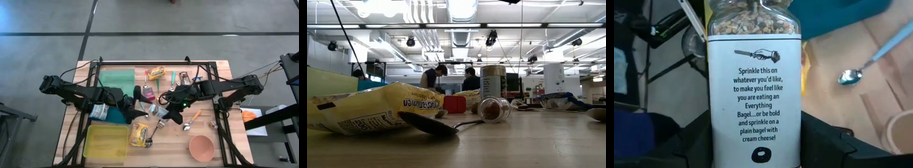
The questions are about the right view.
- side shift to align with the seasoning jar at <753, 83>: Left: 4 millimetres
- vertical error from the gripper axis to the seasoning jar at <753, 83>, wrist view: Up: 28 millimetres
